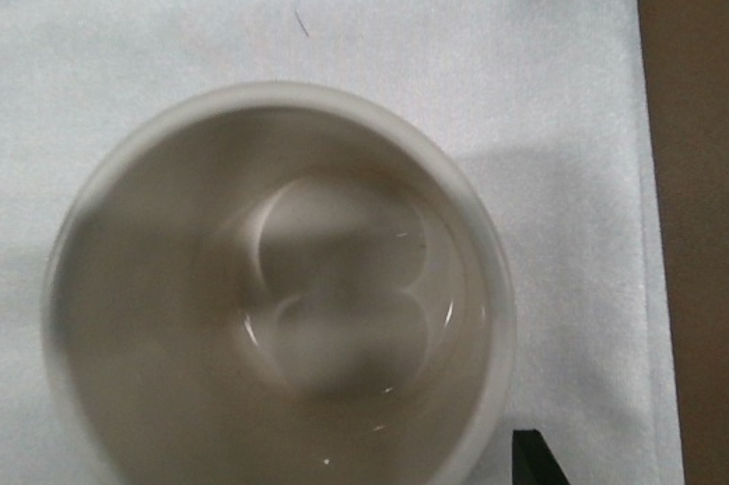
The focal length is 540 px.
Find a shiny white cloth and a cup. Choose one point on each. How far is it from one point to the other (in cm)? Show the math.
Shiny white cloth: pixel (482, 21), depth ≈ 18.7 cm
Cup: pixel (280, 310), depth ≈ 19.1 cm
Difference across the image ≈ 12.3 cm
Depth difference = 19.1 - 18.7 = 0.4 cm
Distance = √(difference across the image² + depth difference²) = √(12.3² + 0.4²) = 12.3 cm
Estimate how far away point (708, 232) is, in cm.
18.3
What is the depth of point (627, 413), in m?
0.178
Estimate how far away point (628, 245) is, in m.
0.179
